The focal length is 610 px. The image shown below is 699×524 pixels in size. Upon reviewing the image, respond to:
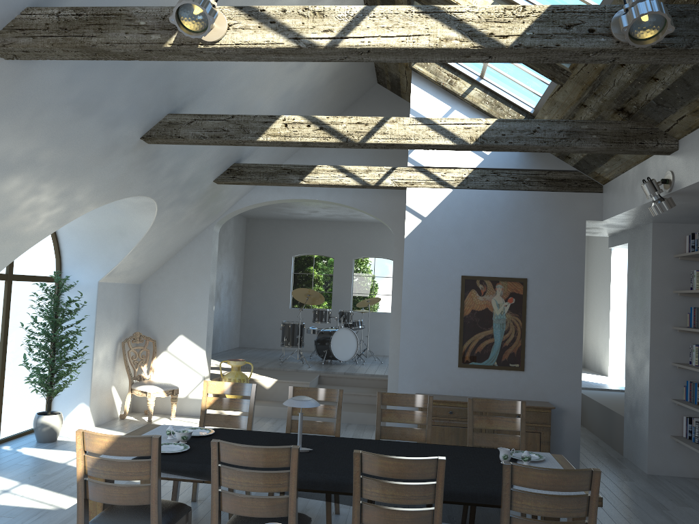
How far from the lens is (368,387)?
9808 mm

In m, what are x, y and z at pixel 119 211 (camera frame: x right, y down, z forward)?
(-2.68, -0.58, 7.04)

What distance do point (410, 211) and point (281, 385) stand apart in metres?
3.64

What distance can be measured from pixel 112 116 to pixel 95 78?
1.82ft

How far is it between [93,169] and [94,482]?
3.00 metres

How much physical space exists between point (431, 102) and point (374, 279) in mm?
6890

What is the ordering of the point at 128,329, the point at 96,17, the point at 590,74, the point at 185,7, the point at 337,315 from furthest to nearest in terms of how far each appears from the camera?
the point at 337,315
the point at 128,329
the point at 590,74
the point at 96,17
the point at 185,7

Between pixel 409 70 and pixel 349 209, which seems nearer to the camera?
pixel 409 70

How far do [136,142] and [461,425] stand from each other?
171 inches

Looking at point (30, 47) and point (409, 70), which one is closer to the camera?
point (30, 47)

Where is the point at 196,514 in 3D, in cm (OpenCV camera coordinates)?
(-122, 201, 481)

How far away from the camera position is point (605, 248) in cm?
1184

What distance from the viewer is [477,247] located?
274 inches

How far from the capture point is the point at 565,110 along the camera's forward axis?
5669 mm

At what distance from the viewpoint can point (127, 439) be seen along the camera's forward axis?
3168 mm

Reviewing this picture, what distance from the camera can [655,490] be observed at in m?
6.02

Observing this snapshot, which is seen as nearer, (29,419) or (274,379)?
(29,419)

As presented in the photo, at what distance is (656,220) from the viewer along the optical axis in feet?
21.5

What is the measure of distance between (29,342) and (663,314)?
23.7ft

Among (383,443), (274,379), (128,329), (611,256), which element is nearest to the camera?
(383,443)

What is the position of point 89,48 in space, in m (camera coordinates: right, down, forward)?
(-1.45, -1.19, 3.38)

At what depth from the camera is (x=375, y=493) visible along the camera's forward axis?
3058 mm

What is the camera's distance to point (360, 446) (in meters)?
4.23
